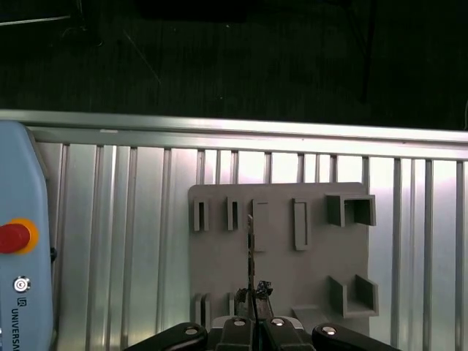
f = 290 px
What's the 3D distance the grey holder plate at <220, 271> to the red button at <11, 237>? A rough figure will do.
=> 21 cm
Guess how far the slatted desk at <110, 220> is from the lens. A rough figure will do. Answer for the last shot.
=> 33 cm
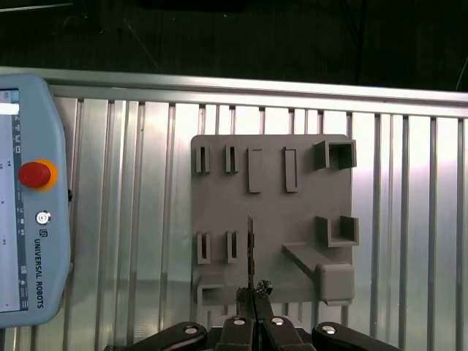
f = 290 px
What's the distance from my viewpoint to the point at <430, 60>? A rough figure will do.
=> 124 cm
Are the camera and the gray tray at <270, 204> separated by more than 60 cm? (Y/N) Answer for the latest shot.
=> N
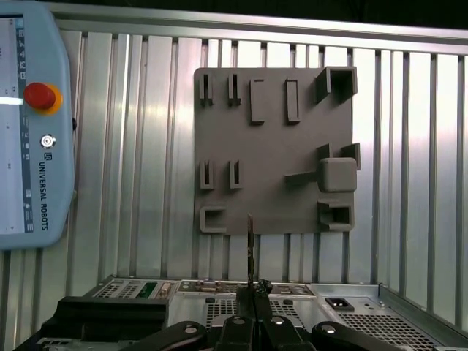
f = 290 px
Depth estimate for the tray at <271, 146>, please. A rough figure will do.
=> 38 cm
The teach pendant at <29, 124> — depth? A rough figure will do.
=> 34 cm
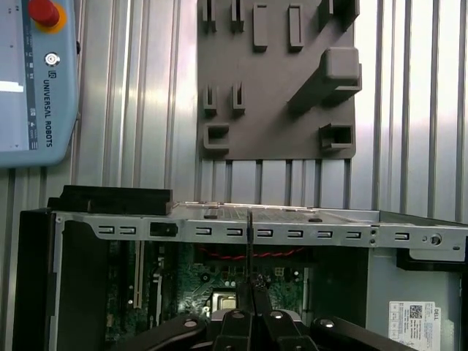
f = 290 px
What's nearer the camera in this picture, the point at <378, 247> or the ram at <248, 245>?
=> the ram at <248, 245>
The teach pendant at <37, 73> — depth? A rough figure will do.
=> 34 cm
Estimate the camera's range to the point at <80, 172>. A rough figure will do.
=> 37 cm
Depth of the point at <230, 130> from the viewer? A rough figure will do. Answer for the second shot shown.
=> 38 cm
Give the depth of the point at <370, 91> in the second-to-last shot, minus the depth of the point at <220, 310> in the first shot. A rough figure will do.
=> 6 cm
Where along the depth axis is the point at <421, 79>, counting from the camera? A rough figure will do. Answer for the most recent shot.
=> 39 cm
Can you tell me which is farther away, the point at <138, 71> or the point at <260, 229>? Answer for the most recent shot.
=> the point at <138, 71>
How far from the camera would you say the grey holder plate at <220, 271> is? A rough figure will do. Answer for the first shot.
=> 33 cm
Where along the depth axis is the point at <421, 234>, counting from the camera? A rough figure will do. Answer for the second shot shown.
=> 39 cm
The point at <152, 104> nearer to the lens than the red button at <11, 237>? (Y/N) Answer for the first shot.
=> N
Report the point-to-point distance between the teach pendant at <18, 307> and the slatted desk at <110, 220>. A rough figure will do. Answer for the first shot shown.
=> 12 cm
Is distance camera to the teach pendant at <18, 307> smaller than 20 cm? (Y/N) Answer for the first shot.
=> N
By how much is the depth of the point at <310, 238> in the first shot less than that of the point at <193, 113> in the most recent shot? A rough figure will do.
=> 5 cm
